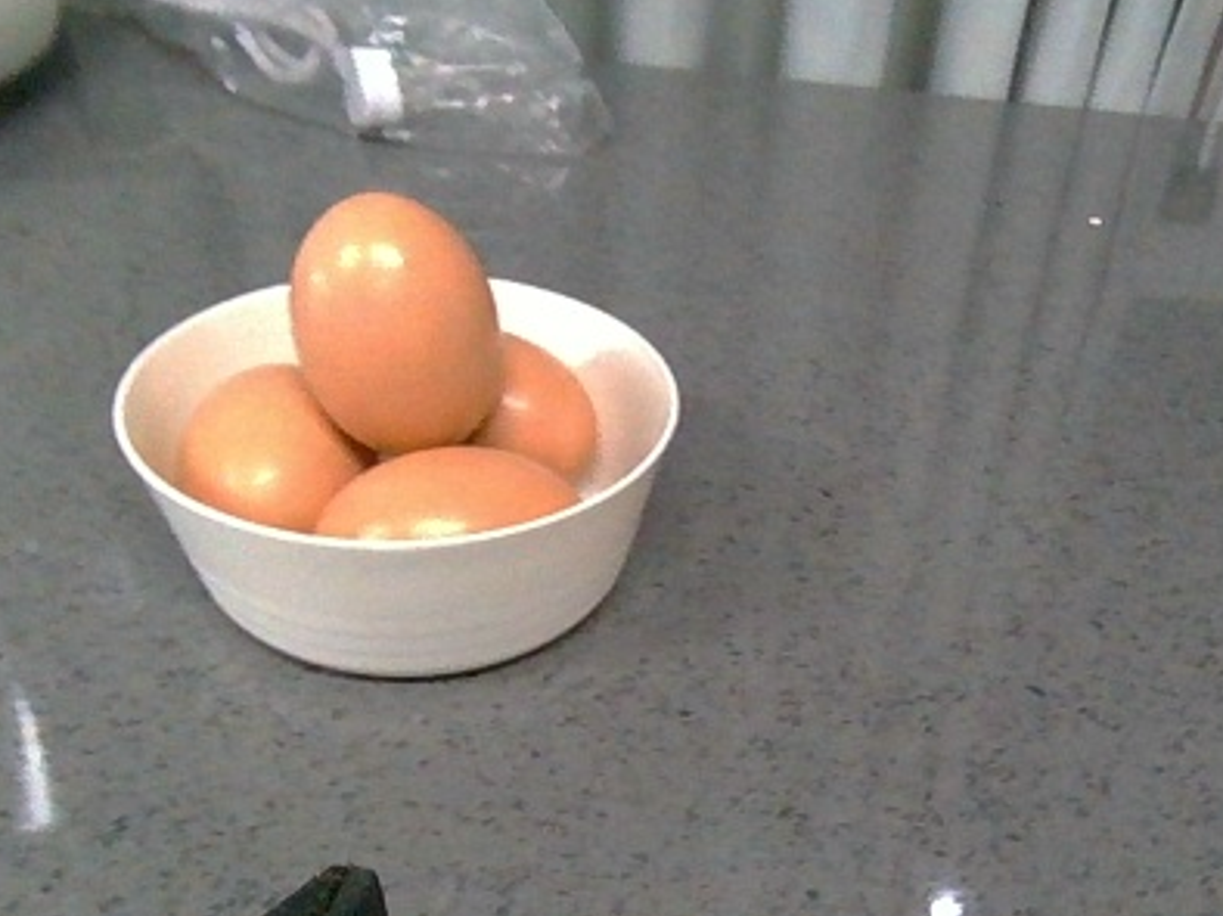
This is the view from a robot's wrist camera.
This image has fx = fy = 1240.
Is the egg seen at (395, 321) too wide to fit between gripper fingers that open to 0.06 meters?
Options: Yes | No
=> No
In image coordinates, must the egg move up or down to reach the white bowl seen at (464, 600)?
Options: down | up
=> down
Which way does the egg need to move, left or right, to be horizontally centred in the photo?
Options: right | left
=> right
